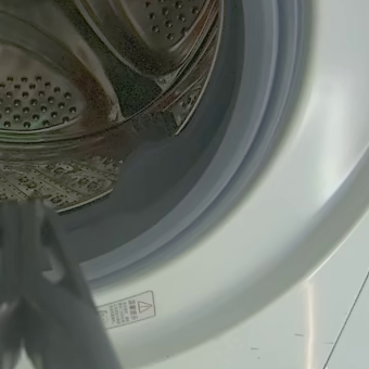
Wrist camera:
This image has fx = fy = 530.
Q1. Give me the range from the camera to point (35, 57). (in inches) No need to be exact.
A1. 27 in

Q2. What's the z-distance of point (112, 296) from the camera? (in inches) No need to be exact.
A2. 16 in

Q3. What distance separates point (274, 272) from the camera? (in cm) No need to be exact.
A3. 40 cm

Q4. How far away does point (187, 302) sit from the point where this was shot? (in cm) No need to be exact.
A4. 42 cm

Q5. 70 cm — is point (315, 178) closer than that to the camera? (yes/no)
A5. Yes

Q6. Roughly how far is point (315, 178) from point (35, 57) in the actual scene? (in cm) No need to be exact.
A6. 45 cm

